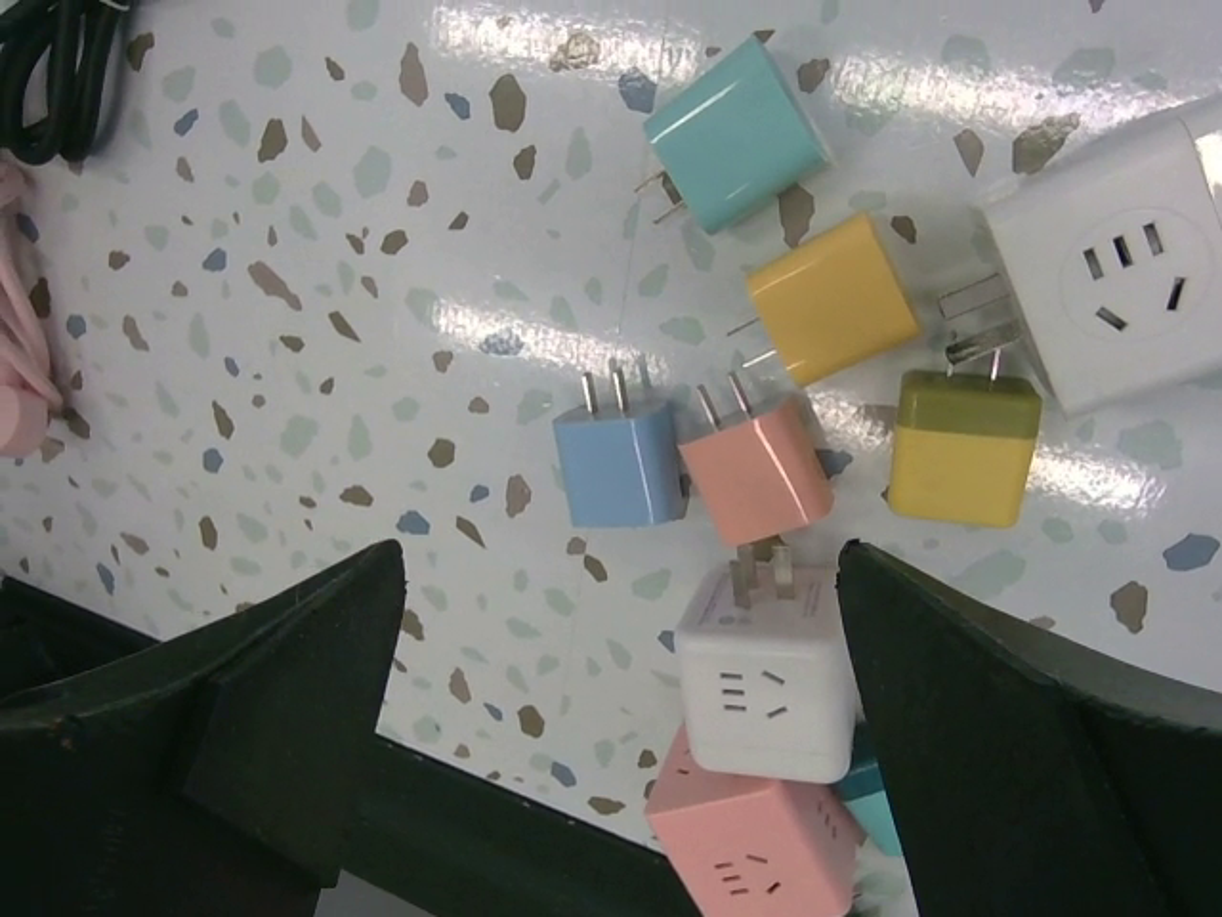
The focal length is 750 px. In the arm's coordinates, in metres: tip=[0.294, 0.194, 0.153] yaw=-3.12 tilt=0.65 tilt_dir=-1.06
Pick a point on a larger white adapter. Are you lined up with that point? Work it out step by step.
Larger white adapter: at (1117, 258)
Spot straight below the gripper: (739, 424)
Error right in the picture ≈ 0.094 m
Error up in the picture ≈ 0.057 m
Picture right, in the arm's axes = (cos(yaw), sin(yaw)) = (cos(-3.12), sin(-3.12)) = (-1.000, -0.022)
Picture up, in the arm's axes = (-sin(yaw), cos(yaw)) = (0.022, -1.000)
Move = error right · picture right + error up · picture up = 0.094 · (-1.000, -0.022) + 0.057 · (0.022, -1.000) = (-0.093, -0.059) m
Target = tip + move = (0.294, 0.194) + (-0.093, -0.059) = (0.201, 0.135) m
Distance to move = √((-0.093)² + (-0.059)²) = 0.110 m
Lined up (within 0.02 m)? 0.110 ≥ 0.02, so no
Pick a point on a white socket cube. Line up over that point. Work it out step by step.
White socket cube: at (764, 669)
Spot straight below the gripper: (739, 424)
Error right in the picture ≈ 0.017 m
Error up in the picture ≈ -0.075 m
Picture right, in the arm's axes = (cos(yaw), sin(yaw)) = (cos(-3.12), sin(-3.12)) = (-1.000, -0.022)
Picture up, in the arm's axes = (-sin(yaw), cos(yaw)) = (0.022, -1.000)
Move = error right · picture right + error up · picture up = 0.017 · (-1.000, -0.022) + (-0.075) · (0.022, -1.000) = (-0.019, 0.075) m
Target = tip + move = (0.294, 0.194) + (-0.019, 0.075) = (0.275, 0.269) m
Distance to move = √((-0.019)² + 0.075²) = 0.077 m
Lined up to begin with (within 0.02 m)? 0.077 ≥ 0.02, so no
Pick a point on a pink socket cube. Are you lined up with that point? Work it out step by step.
Pink socket cube: at (755, 841)
Spot straight below the gripper: (739, 424)
Error right in the picture ≈ 0.018 m
Error up in the picture ≈ -0.147 m
Picture right, in the arm's axes = (cos(yaw), sin(yaw)) = (cos(-3.12), sin(-3.12)) = (-1.000, -0.022)
Picture up, in the arm's axes = (-sin(yaw), cos(yaw)) = (0.022, -1.000)
Move = error right · picture right + error up · picture up = 0.018 · (-1.000, -0.022) + (-0.147) · (0.022, -1.000) = (-0.021, 0.147) m
Target = tip + move = (0.294, 0.194) + (-0.021, 0.147) = (0.273, 0.341) m
Distance to move = √((-0.021)² + 0.147²) = 0.148 m
Lined up (within 0.02 m)? 0.148 ≥ 0.02, so no
